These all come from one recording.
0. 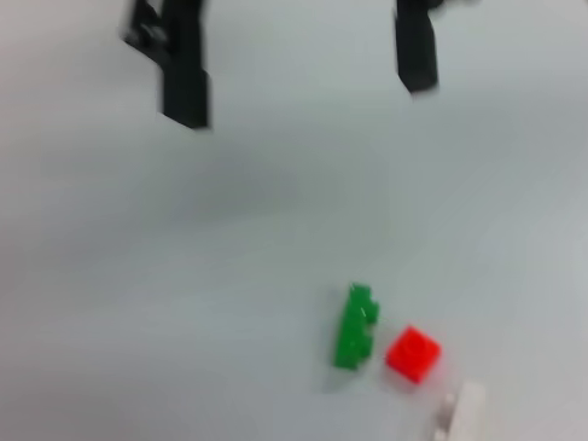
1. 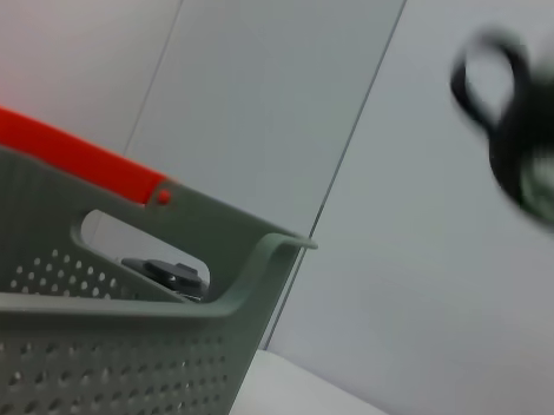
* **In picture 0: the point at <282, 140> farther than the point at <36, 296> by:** 2.1 in.
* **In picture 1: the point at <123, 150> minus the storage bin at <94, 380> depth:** 13.5 in.
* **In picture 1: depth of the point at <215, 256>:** 16.4 in.
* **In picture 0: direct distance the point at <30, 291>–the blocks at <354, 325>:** 5.5 in.
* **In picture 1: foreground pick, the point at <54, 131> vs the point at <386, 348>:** The point at <54, 131>.
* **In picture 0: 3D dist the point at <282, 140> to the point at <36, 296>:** 5.4 in.
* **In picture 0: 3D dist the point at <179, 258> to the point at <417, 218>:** 4.2 in.
